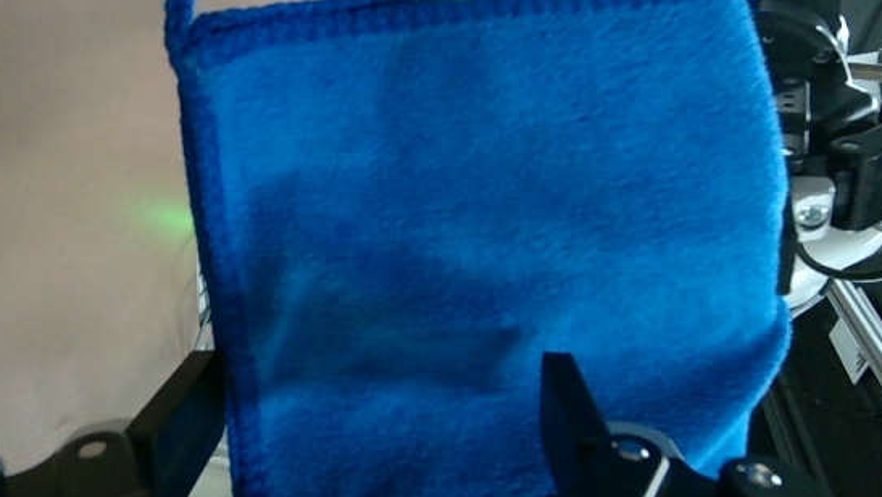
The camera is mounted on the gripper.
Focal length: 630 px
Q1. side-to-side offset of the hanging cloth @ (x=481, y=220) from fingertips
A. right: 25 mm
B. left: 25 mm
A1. A. right: 25 mm

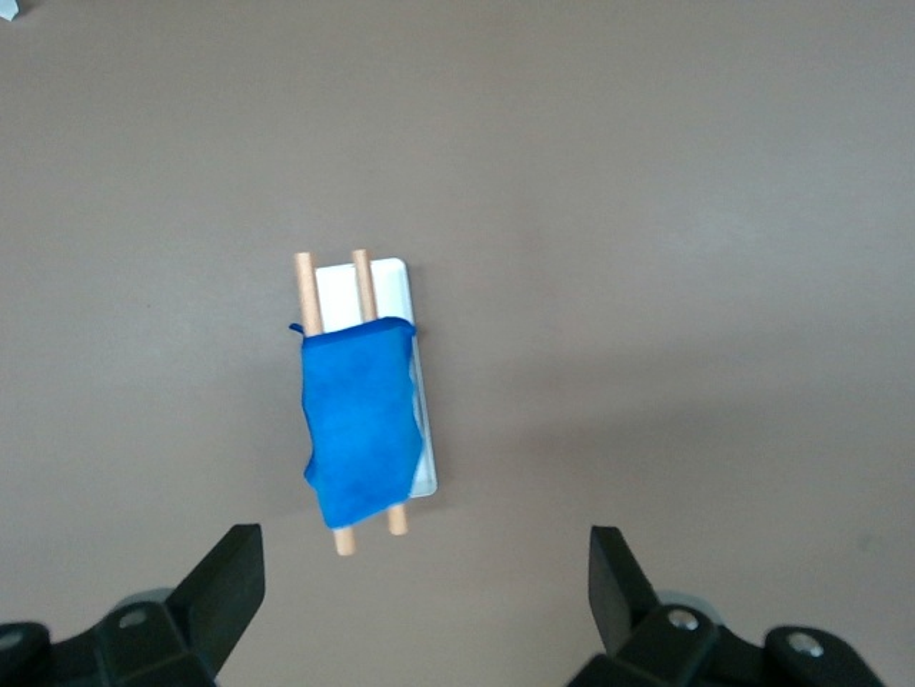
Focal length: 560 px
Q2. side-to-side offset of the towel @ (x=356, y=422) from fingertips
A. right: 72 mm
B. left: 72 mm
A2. B. left: 72 mm

